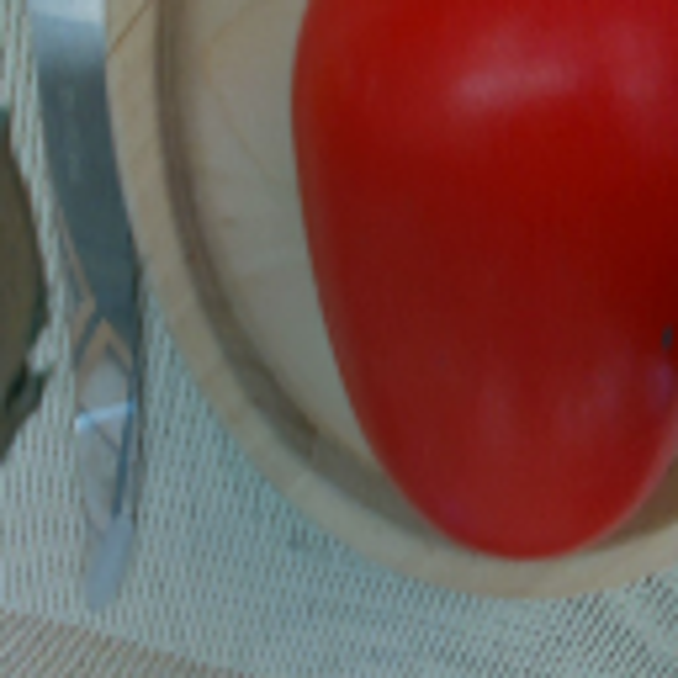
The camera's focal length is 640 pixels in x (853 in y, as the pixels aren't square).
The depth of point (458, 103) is 7.2 centimeters.
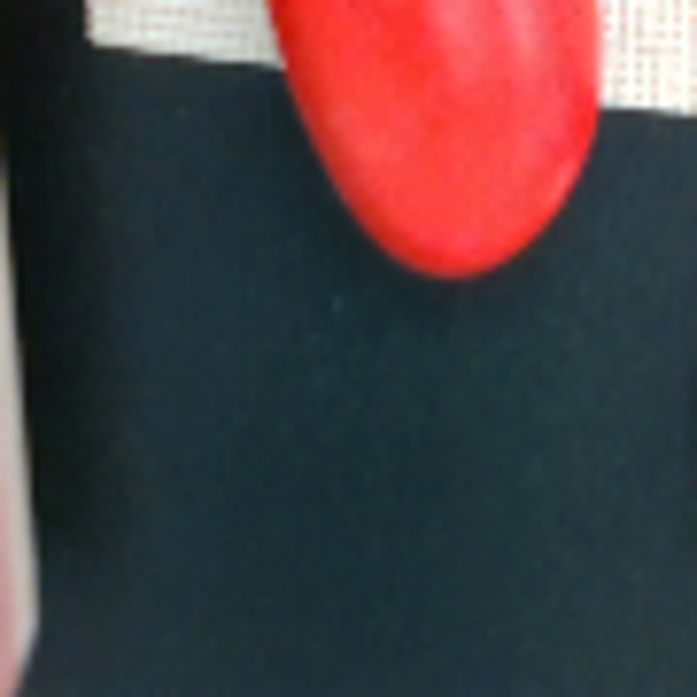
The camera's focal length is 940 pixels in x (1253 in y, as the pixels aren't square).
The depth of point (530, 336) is 19.4 centimeters.
